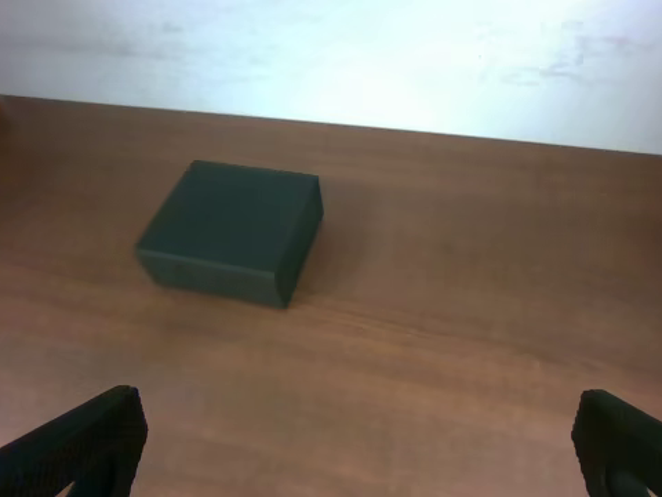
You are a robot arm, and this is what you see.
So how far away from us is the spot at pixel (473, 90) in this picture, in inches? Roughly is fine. Its depth is about 29 in.
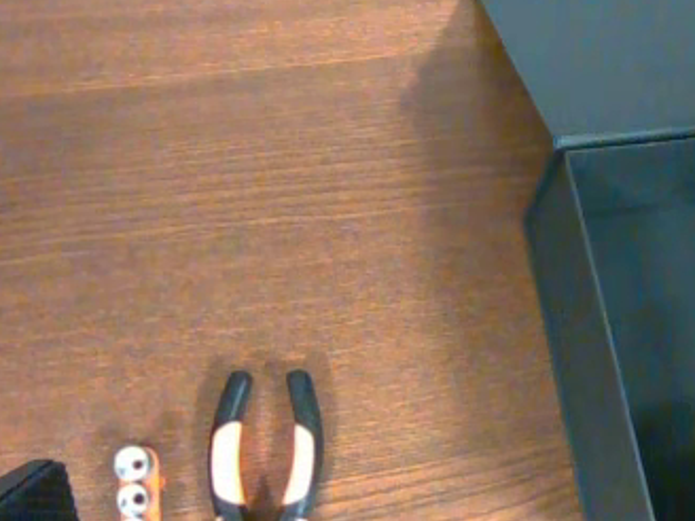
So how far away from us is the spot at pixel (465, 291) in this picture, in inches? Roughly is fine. Its depth is about 15 in.
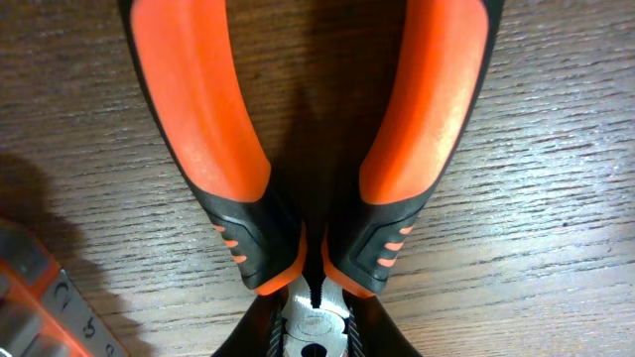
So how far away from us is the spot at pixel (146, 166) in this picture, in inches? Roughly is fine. Its depth is about 3 in.
